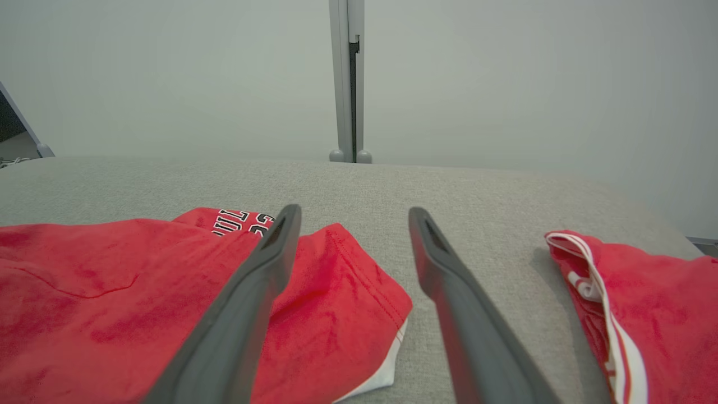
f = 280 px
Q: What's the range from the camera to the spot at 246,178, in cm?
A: 37.8
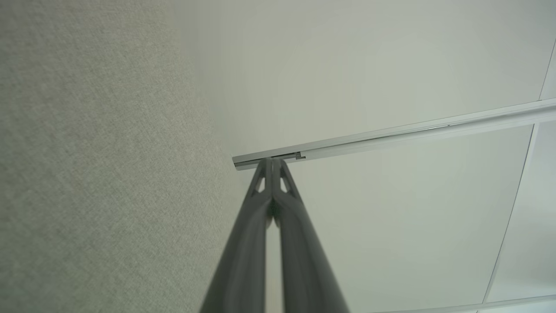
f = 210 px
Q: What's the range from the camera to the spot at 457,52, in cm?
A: 59.0
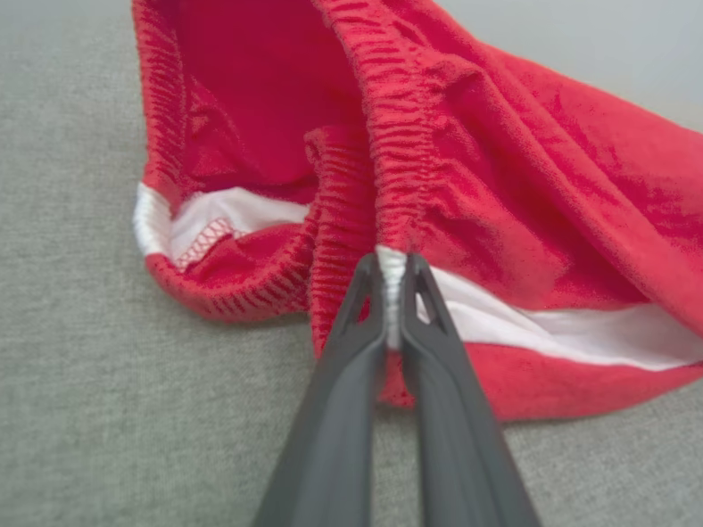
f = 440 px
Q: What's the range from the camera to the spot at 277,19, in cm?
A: 12.3
